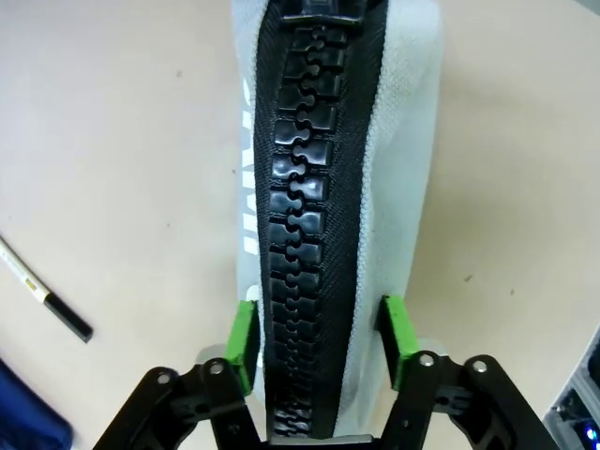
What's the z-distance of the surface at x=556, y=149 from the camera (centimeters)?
Looking through the camera, the surface at x=556, y=149 is about 14.7 cm away.
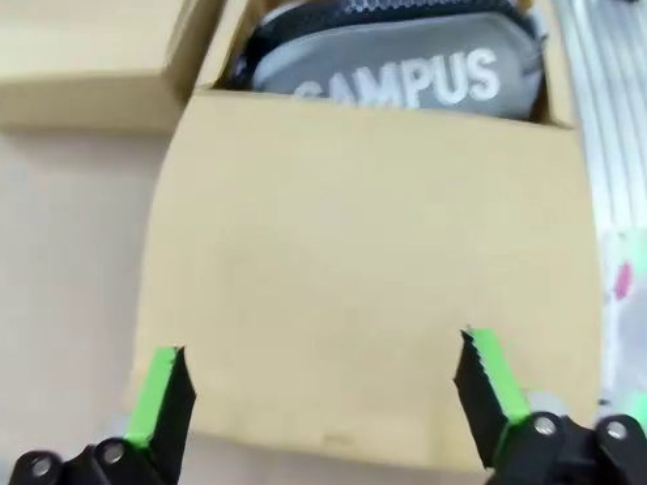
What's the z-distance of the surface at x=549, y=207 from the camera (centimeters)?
Looking through the camera, the surface at x=549, y=207 is about 23.9 cm away.
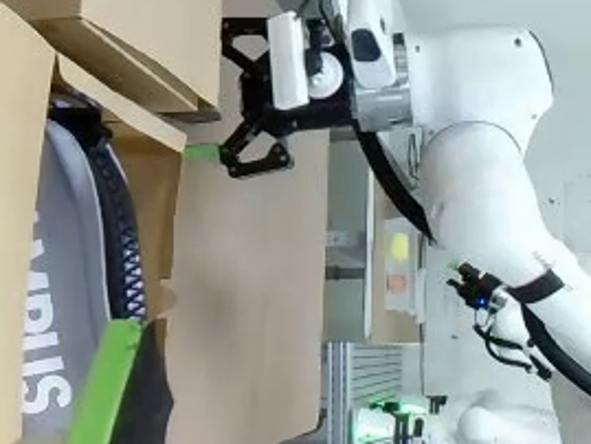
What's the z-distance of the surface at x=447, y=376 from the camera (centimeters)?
Looking through the camera, the surface at x=447, y=376 is about 332.6 cm away.
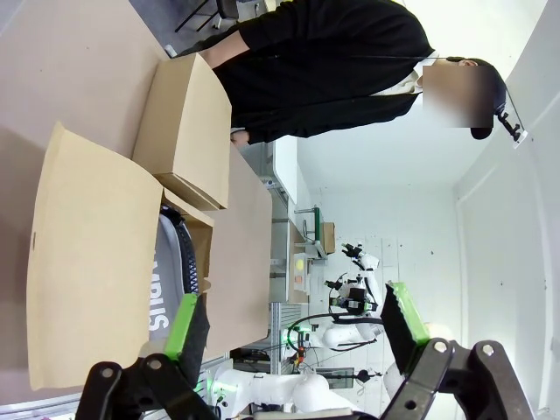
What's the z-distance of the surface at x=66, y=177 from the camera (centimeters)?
Looking through the camera, the surface at x=66, y=177 is about 24.9 cm away.
